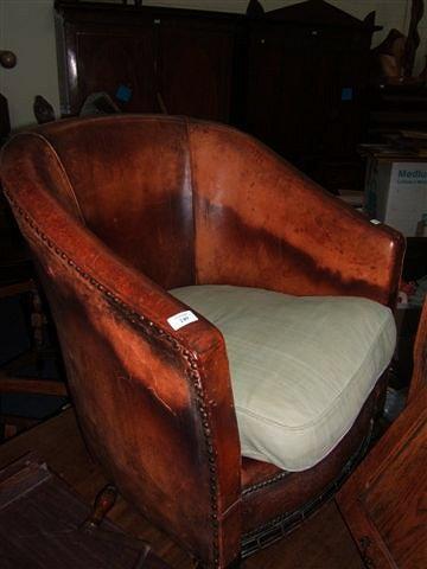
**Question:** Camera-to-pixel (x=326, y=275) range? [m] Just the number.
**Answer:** 2.11

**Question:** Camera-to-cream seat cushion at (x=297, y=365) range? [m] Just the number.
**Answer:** 1.75

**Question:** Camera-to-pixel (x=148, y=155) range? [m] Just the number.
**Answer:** 2.13

